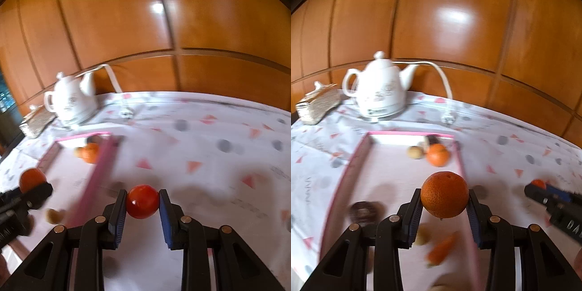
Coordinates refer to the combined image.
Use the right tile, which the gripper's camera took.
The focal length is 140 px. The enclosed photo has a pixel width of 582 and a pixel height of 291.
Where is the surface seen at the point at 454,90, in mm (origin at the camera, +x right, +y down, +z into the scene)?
(60, -190, 447)

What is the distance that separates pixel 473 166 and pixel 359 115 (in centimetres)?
36.7

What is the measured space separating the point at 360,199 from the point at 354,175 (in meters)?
0.047

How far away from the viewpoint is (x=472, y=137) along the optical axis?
0.316 meters

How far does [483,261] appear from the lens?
0.123 metres

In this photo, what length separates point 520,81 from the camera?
0.367 meters

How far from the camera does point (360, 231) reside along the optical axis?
5.9cm

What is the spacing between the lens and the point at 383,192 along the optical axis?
19.3cm

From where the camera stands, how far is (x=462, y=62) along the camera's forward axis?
0.380 metres

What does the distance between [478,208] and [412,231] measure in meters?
0.046

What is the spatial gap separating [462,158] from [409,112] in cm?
22.7

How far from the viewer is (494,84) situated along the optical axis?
0.402 metres

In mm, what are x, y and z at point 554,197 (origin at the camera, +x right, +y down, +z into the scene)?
(121, 50, 95)

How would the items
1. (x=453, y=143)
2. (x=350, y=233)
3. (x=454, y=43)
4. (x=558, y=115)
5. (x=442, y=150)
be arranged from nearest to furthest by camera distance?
1. (x=350, y=233)
2. (x=442, y=150)
3. (x=453, y=143)
4. (x=454, y=43)
5. (x=558, y=115)

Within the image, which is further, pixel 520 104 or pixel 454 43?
pixel 520 104

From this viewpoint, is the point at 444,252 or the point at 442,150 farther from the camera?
the point at 442,150

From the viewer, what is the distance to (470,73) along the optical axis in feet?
1.307
